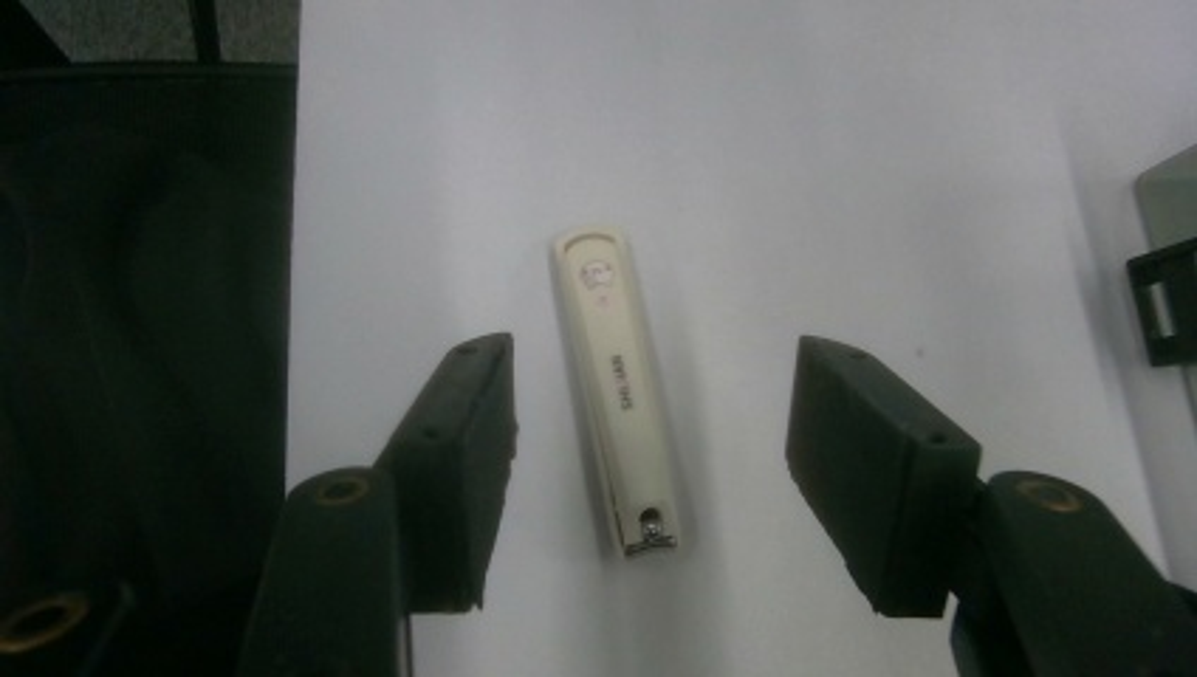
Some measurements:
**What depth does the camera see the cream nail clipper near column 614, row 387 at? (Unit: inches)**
Depth: 5.1 in.

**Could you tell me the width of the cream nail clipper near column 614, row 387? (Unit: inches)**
Approximately 0.6 in.

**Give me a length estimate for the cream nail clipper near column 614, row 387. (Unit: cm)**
Looks like 7.0 cm.

